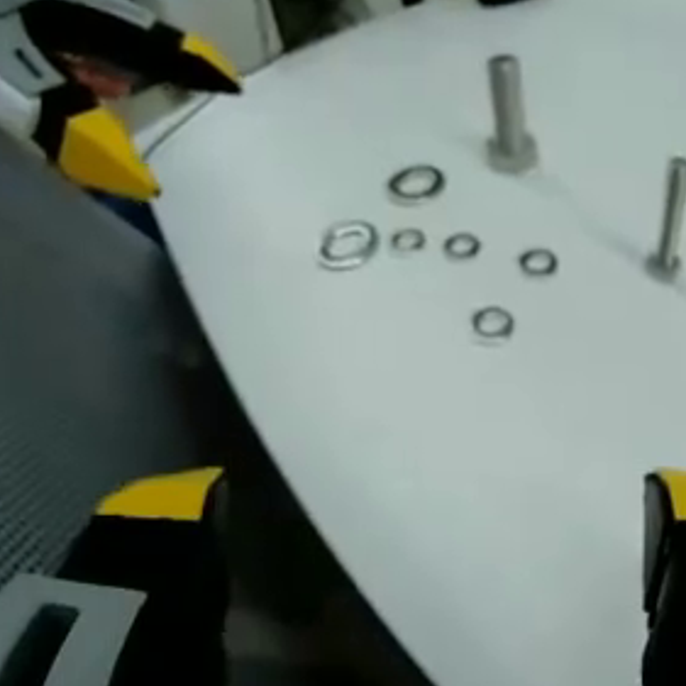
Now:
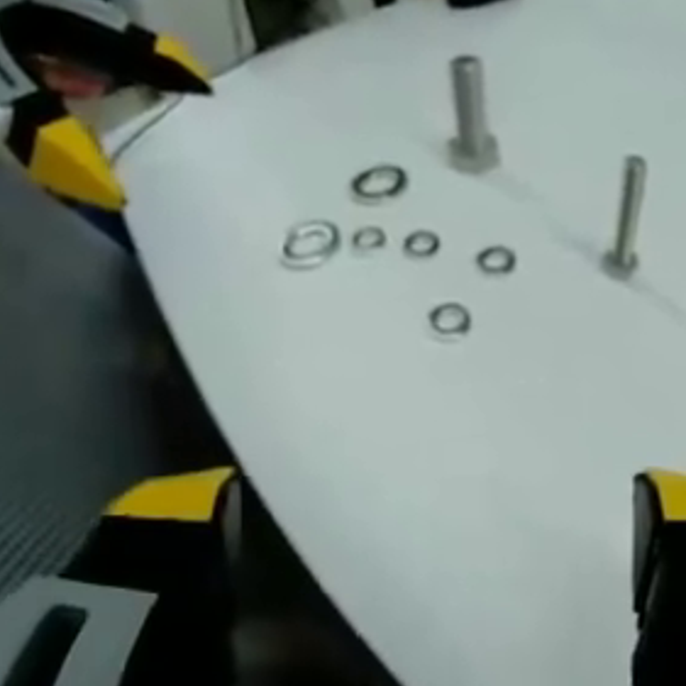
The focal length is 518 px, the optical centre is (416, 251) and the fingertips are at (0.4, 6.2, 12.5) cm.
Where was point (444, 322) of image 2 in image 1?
[486, 326]
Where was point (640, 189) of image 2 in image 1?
[684, 191]
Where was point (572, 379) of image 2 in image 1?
[614, 382]
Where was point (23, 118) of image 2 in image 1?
[51, 109]
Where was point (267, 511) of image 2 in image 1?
[302, 510]
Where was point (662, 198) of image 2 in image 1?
out of view
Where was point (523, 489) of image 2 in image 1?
[560, 491]
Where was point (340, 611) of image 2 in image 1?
[374, 609]
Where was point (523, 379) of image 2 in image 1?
[565, 382]
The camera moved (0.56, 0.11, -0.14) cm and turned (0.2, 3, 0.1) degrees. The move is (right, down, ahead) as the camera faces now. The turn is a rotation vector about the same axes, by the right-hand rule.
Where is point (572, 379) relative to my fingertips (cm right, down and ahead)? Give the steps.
In image 1: (614, 382)
Lens distortion: too large to triangulate
Depth by eye ≈ 19.7 cm
Right of the camera ≈ 6.3 cm
Down from the camera ≈ 5.1 cm
Offset = (right, down, depth) − fingertips = (6.3, 5.1, 19.7) − (0.4, 6.2, 12.5) = (5.9, -1.1, 7.2) cm
Is that point where the fingertips would close? no
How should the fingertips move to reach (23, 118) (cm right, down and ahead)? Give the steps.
In image 1: (51, 109)
Lens distortion: too large to triangulate
Depth by eye ≈ 16.8 cm
Right of the camera ≈ -16.7 cm
Down from the camera ≈ -5.7 cm
Offset = (right, down, depth) − fingertips = (-16.7, -5.7, 16.8) − (0.4, 6.2, 12.5) = (-17.1, -11.9, 4.3) cm
Is that point where the fingertips would close? no
